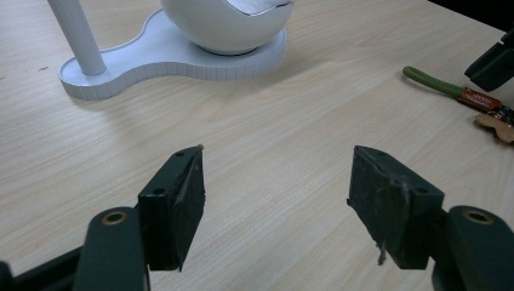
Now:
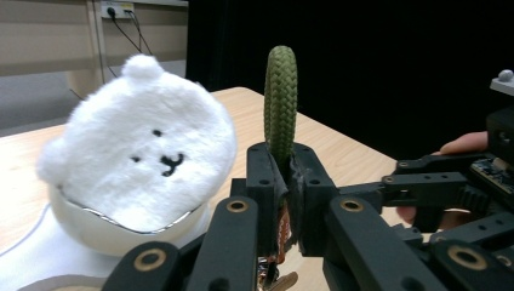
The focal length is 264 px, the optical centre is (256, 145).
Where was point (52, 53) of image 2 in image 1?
out of view
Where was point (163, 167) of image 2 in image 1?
out of view
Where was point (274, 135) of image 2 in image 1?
moved
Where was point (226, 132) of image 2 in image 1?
out of view
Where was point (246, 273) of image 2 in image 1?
on the gripper
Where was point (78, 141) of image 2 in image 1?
out of view
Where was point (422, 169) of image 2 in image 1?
moved
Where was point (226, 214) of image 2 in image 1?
on the gripper
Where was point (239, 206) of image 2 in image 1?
on the gripper
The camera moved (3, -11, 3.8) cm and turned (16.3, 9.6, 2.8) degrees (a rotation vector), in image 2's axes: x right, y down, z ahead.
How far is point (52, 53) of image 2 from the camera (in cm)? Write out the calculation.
In image 1: out of view, so can't triangulate
Depth by eye ~ 132.9 cm
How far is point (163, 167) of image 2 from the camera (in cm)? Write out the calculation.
In image 1: out of view, so can't triangulate
Depth by eye ~ 22.3 cm
